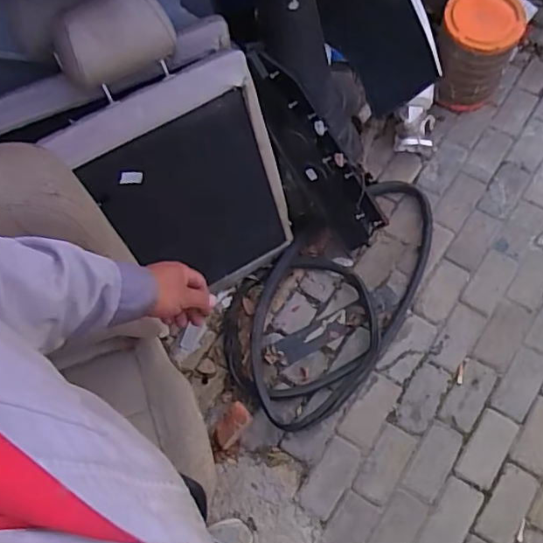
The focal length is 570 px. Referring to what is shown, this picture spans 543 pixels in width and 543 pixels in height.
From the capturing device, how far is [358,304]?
161.5 cm

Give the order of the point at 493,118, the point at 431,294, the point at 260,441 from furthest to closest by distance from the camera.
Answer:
1. the point at 493,118
2. the point at 431,294
3. the point at 260,441

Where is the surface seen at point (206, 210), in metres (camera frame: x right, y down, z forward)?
(-0.159, -0.150, 1.439)

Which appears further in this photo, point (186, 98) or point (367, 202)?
point (367, 202)

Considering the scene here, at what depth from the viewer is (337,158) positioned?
4.991ft

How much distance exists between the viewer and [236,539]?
134.5 centimetres

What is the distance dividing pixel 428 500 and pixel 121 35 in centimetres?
126.5

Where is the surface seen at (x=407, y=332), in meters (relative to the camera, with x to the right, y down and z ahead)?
(0.377, 0.170, 1.558)

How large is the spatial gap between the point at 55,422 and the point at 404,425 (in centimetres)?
126.6

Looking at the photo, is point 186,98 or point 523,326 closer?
point 186,98

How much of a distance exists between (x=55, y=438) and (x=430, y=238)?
152.5 centimetres

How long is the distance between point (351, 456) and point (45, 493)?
1281 mm

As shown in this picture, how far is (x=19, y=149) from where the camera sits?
3.071 feet

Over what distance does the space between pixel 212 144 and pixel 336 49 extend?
625 mm

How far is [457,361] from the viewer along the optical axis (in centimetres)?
152.3

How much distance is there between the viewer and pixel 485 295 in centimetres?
160.0

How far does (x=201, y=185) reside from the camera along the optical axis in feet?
4.578

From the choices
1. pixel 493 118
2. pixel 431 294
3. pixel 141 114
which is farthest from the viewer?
pixel 493 118

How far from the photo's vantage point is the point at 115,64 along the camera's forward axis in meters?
1.220

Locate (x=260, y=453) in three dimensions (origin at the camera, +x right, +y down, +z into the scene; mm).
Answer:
(-29, 469, 1451)

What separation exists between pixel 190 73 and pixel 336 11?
1.940 feet

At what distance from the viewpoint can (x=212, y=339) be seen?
1.598 m
